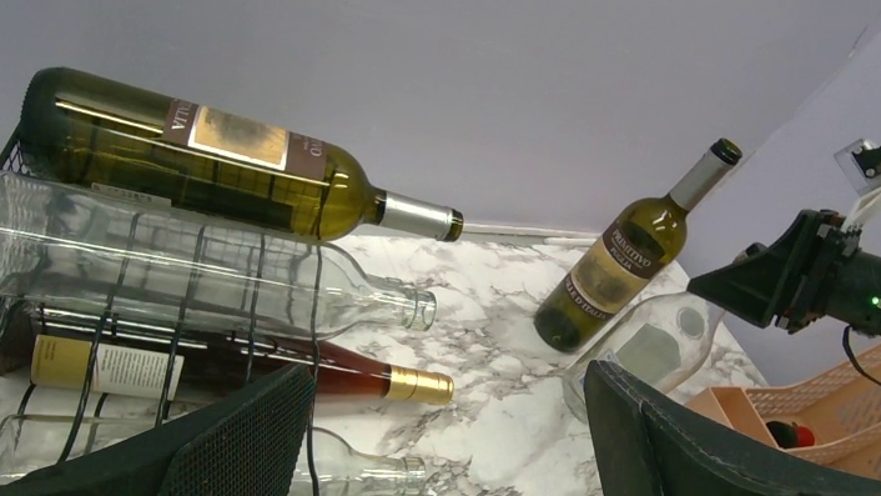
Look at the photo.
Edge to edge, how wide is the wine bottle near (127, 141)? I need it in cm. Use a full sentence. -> For the wine bottle near (127, 141), the width is 6.8 cm.
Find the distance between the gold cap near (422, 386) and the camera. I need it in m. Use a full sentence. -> The camera is separated from the gold cap near (422, 386) by 0.470 m.
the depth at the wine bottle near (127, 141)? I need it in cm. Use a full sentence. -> The range from the camera to the wine bottle near (127, 141) is 33.0 cm.
